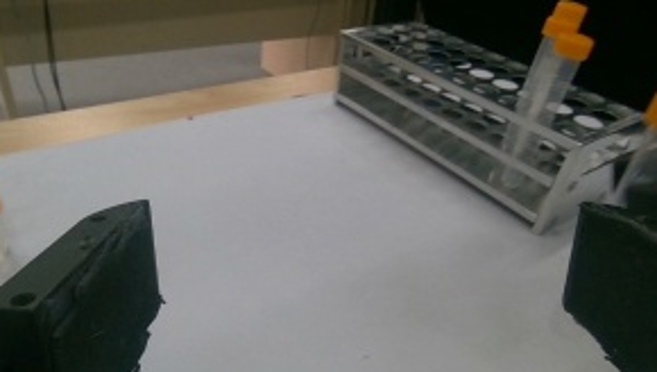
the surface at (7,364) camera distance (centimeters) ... 6.1
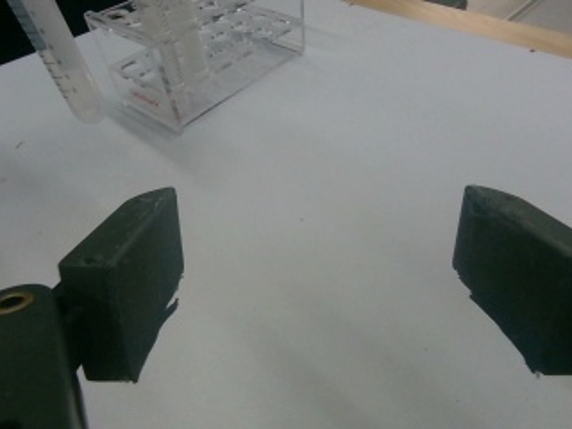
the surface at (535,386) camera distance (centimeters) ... 16.2
